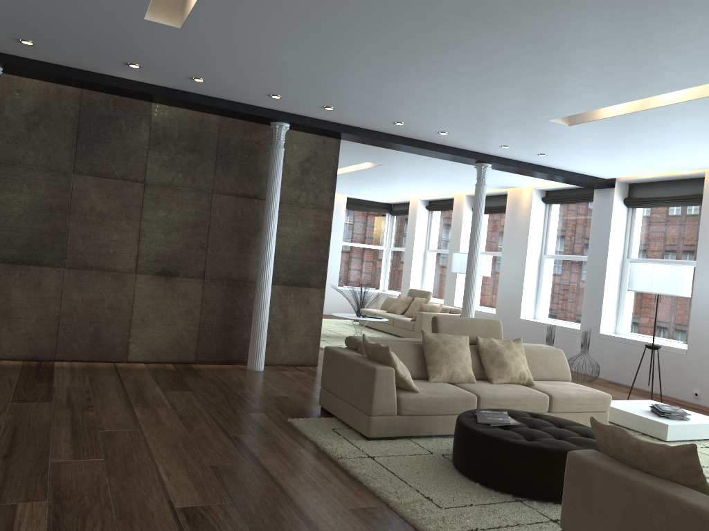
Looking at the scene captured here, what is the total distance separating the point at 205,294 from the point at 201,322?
12.8 inches

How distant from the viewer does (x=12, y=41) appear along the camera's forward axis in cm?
538

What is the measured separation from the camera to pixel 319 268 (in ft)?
25.4

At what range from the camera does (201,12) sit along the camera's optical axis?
4.27m

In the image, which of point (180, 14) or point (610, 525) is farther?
point (180, 14)

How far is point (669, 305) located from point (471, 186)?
13.5 ft

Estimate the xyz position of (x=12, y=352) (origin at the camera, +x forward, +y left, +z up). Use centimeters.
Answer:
(631, 352, -90)

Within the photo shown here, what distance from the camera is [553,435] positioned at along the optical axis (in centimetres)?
411

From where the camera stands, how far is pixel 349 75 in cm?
537

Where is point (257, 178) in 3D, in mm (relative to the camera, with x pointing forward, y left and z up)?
(7336, 1162, 1038)

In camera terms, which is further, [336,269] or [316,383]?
[336,269]

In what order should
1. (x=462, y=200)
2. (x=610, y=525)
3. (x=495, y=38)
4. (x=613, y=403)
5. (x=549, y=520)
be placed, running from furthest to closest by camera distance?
(x=462, y=200), (x=613, y=403), (x=495, y=38), (x=549, y=520), (x=610, y=525)

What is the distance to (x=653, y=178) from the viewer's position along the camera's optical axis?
8.75 metres

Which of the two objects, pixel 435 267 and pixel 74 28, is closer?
pixel 74 28

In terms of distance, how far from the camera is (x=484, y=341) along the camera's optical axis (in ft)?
19.2

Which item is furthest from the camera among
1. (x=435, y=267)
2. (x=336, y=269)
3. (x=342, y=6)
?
(x=336, y=269)

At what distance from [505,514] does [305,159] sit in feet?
16.8

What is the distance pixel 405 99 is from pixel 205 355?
369 cm

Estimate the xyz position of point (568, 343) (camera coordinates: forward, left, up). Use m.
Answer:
(9.83, -3.43, -1.26)

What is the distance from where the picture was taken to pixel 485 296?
40.6 ft

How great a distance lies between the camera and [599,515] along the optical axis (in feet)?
8.82

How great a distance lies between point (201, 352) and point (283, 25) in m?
4.10

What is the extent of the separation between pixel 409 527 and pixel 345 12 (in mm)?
3167
